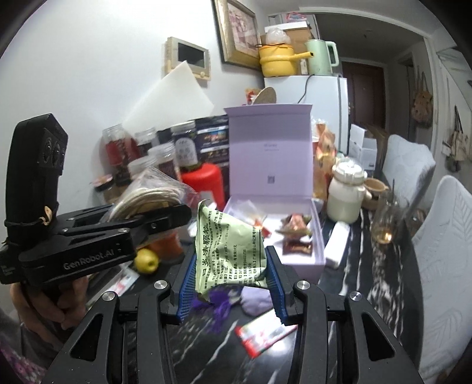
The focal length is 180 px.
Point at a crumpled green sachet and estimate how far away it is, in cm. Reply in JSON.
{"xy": [230, 245], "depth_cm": 10.8}
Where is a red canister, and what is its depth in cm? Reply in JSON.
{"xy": [203, 183], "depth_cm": 40.8}
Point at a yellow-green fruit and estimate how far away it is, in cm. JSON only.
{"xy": [145, 261], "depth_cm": 33.4}
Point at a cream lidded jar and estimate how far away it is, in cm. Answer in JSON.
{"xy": [344, 195], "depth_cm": 36.8}
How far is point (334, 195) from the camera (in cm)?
39.2
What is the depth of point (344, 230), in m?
0.37
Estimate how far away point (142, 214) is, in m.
0.11
